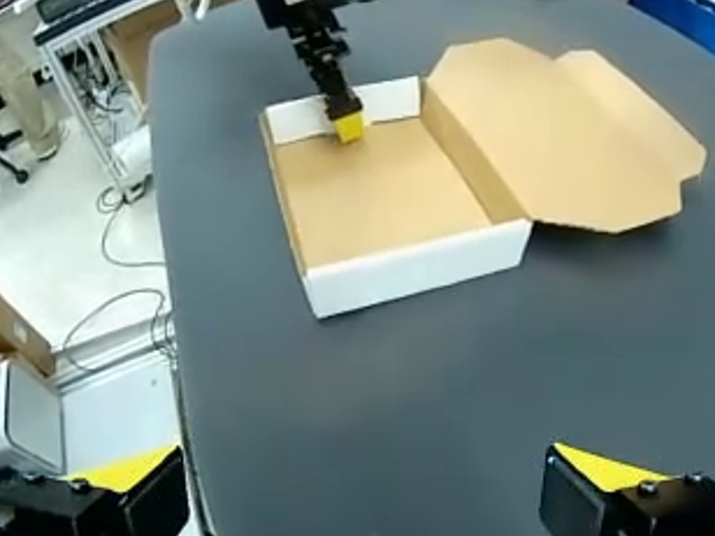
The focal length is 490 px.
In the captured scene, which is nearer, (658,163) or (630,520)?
(630,520)

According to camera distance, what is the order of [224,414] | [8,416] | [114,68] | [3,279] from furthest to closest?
1. [114,68]
2. [3,279]
3. [8,416]
4. [224,414]

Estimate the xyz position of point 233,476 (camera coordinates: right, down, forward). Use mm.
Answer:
(-70, 116, 249)

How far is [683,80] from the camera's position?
449 mm

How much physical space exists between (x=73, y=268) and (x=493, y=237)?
161.7 centimetres

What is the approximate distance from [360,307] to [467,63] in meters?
0.255

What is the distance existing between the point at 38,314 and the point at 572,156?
163.6 cm

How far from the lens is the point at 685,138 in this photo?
1.030 ft

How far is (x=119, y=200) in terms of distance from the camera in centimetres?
168.0

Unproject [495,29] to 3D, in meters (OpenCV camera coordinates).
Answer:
(0.172, -0.304, 0.549)

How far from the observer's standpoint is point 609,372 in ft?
0.835

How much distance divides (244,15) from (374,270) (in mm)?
614

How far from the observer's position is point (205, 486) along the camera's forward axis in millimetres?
246

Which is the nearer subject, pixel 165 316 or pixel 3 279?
pixel 165 316

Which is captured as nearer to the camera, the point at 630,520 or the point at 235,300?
the point at 630,520

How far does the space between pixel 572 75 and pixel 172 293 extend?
387 millimetres

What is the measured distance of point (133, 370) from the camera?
3.694 feet

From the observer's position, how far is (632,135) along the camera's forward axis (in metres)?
0.330

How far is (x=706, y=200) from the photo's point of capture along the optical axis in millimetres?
328

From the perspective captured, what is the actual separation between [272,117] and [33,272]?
5.256 ft

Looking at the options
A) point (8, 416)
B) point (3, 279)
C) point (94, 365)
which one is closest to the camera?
point (8, 416)

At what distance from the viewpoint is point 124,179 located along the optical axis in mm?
1583

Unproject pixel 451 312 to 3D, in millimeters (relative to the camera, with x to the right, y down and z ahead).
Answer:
(58, 27, 297)
